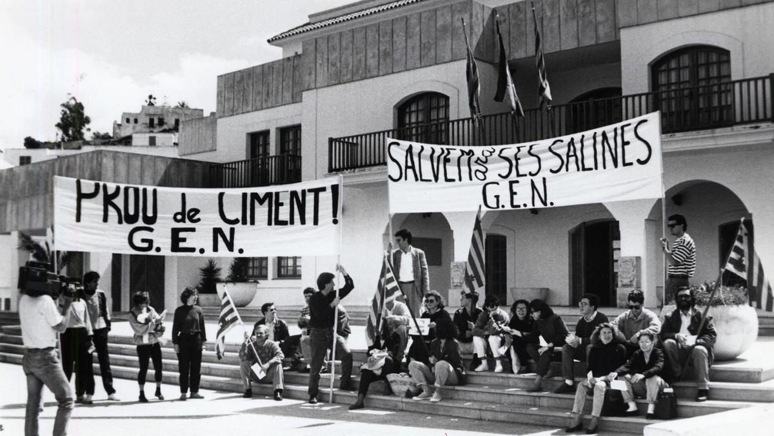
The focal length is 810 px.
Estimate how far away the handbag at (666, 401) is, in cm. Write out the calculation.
Edges: (666, 387), (666, 419)
Actual span ~ 39.3 cm
Span in the image = 419 - 387 = 32 px
Distance = focal length * actual span / span in the image = 810 * 39.3 / 32 = 994.8 cm
